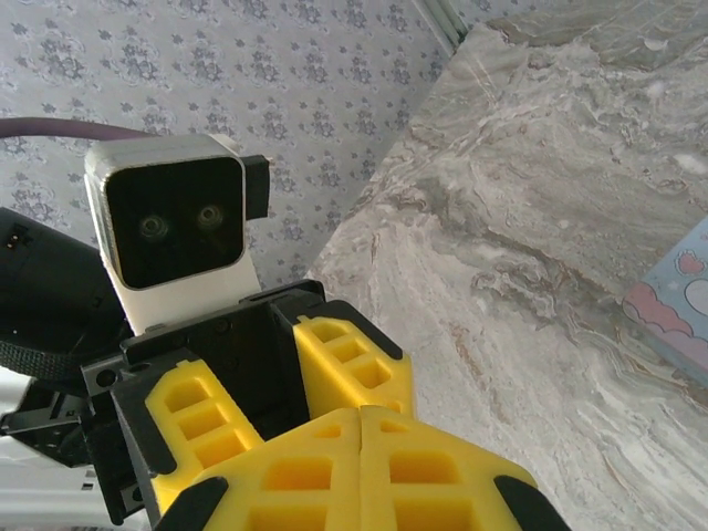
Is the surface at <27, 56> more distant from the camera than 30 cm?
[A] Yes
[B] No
A
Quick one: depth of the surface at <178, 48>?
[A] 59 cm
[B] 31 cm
A
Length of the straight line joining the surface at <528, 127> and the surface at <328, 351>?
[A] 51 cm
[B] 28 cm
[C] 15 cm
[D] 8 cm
A
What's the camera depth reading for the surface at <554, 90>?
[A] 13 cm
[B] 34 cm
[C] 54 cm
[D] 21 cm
C
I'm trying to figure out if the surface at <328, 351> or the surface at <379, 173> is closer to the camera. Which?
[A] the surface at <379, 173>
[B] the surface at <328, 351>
B
